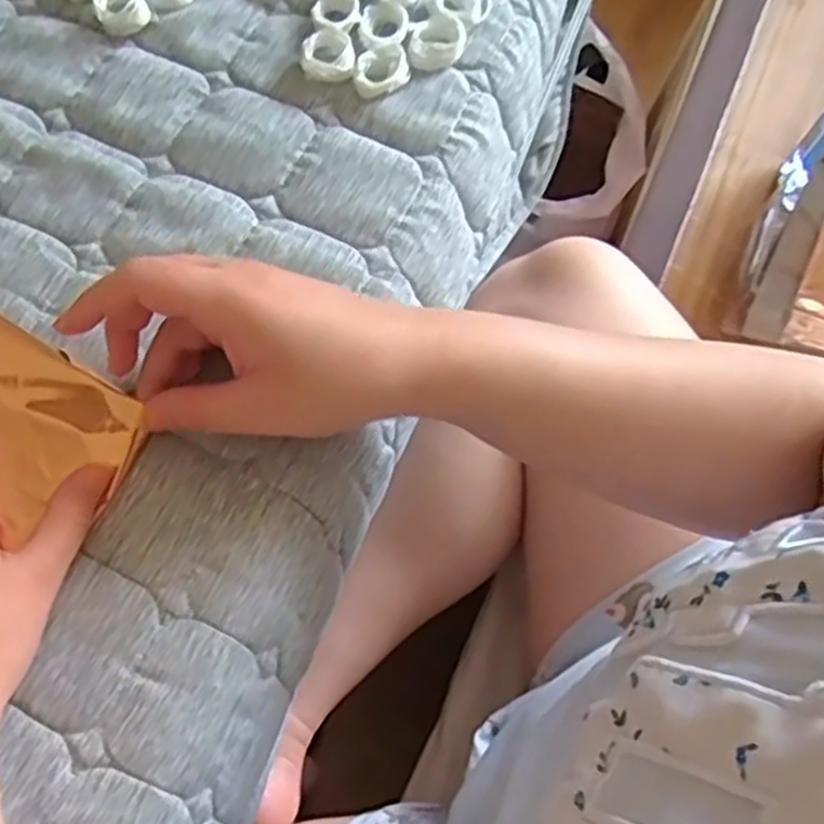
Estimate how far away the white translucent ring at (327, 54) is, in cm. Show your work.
Edge pixels: (299, 54), (356, 55)
Actual size ~ 3.1 cm
Apparent size = sqrt((356 - 299)**2 + (55 - 54)**2) = 57 px
Focal length ~ 830 px
Depth = focal length * actual size / apparent size = 830 * 3.1 / 57 = 45.1 cm
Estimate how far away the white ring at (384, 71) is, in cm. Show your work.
Edge pixels: (352, 81), (407, 62)
Actual size ~ 3.2 cm
Apparent size = sqrt((407 - 352)**2 + (81 - 62)**2) = 58 px
Depth = focal length * actual size / apparent size = 830 * 3.2 / 58 = 45.8 cm
